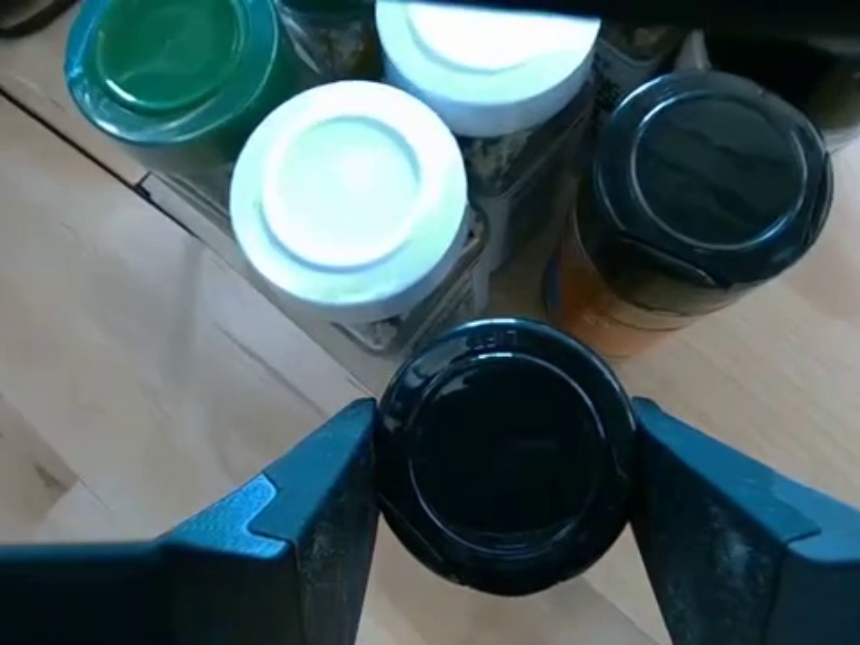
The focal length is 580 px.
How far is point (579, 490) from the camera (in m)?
0.094
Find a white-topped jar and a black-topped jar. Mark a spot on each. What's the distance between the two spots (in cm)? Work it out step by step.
White-topped jar: at (350, 180), depth ≈ 10.8 cm
Black-topped jar: at (509, 447), depth ≈ 9.6 cm
Difference across the image ≈ 5.5 cm
Depth difference = 10.8 - 9.6 = 1.2 cm
Total distance = sqrt(difference across the image^2 + depth difference^2) = sqrt(5.5^2 + 1.2^2) = 5.6 cm
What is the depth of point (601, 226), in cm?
10.8
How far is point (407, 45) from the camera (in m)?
0.113
